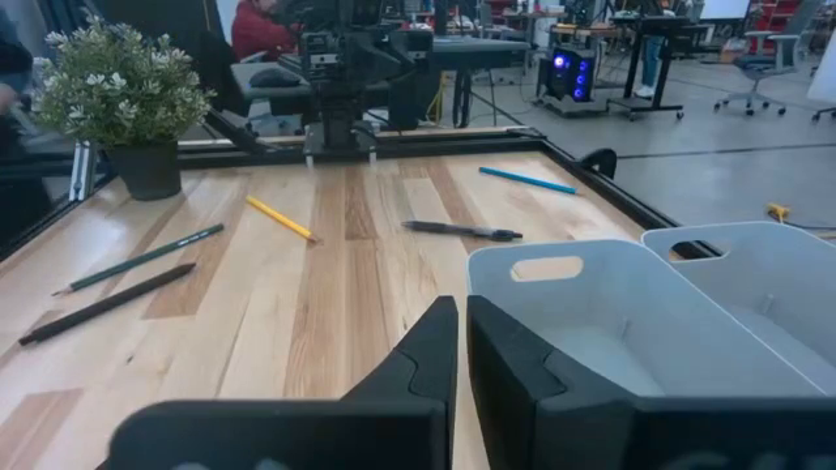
If a hook dragged the white plastic bin seen at (x=771, y=278) horizontally until it lined up with the picture's centre, would it move right or left?
Answer:
Left.
In a per-half count of items, which half's total, left or right, does the white plastic bin seen at (x=771, y=278) not add to?
Answer:
Left.
